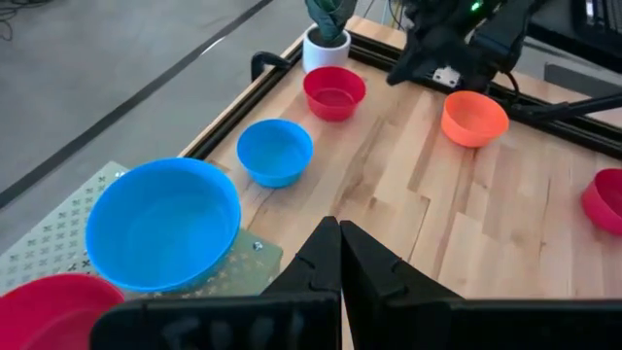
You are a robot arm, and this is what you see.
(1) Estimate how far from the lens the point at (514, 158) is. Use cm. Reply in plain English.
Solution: Roughly 58.3 cm.
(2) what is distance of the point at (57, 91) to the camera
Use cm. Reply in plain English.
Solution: Somewhere near 179.6 cm.
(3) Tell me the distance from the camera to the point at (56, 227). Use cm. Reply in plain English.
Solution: Roughly 29.4 cm from the viewpoint.
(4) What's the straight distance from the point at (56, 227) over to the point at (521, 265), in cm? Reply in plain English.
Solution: Estimated: 57.9 cm.
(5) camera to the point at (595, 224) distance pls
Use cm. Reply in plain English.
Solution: It's about 51.1 cm away.
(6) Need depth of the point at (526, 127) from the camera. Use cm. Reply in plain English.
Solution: 63.6 cm or so.
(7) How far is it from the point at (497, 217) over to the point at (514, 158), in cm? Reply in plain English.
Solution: The distance is about 14.8 cm.
